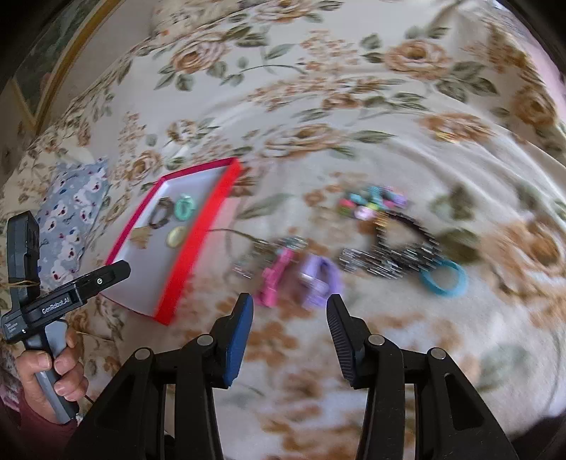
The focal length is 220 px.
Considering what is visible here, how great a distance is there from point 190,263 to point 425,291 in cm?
25.1

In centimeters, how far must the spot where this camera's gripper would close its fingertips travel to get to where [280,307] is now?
5.2

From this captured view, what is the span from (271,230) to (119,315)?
0.942ft

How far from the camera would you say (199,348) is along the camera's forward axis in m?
0.071

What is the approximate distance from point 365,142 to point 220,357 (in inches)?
12.23

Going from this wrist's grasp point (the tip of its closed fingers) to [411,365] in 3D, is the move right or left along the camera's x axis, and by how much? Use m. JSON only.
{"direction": "right", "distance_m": 0.047}

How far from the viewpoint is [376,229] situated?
0.195 m

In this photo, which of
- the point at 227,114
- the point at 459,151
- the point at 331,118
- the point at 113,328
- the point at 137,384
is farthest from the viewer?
the point at 227,114

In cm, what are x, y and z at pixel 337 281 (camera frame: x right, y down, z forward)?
(4.1, 3.1, 17.2)

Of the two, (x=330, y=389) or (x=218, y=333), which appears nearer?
(x=218, y=333)

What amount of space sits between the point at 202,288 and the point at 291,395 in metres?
0.150

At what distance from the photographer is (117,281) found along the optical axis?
16.0cm

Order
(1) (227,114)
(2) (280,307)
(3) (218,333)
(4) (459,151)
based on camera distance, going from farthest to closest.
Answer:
(1) (227,114) > (4) (459,151) > (2) (280,307) > (3) (218,333)

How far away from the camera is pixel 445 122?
25.2 cm

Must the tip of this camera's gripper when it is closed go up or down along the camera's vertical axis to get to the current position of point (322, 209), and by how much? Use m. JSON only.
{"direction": "up", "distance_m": 0.073}

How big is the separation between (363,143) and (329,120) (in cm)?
11.4

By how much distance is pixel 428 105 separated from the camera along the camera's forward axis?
0.295 metres

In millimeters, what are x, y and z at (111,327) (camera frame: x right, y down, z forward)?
(-308, 148, 266)

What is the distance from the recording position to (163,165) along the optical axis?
52.4 cm

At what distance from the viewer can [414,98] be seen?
320 millimetres

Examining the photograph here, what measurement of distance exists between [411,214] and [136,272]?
1.293 ft

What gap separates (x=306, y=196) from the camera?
25.6 centimetres

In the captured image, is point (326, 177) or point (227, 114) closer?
point (326, 177)

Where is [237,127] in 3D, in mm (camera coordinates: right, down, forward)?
(-122, -281, 471)

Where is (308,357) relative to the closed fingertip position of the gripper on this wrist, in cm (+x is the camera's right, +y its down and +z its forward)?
(1.4, 4.6, 1.2)

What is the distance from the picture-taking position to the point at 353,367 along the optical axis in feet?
0.226
